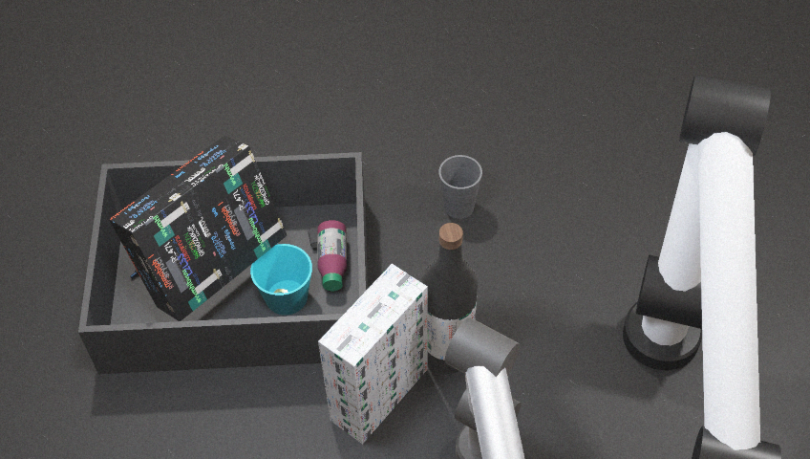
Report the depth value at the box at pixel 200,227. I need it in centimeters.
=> The camera is 160 cm from the box at pixel 200,227.
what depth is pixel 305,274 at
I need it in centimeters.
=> Maybe 173 cm.
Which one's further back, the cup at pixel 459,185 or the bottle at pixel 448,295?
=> I think the cup.
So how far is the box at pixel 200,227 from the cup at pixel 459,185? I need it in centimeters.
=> Roughly 45 cm in a straight line.
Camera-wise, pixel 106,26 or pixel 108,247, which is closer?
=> It's pixel 108,247.
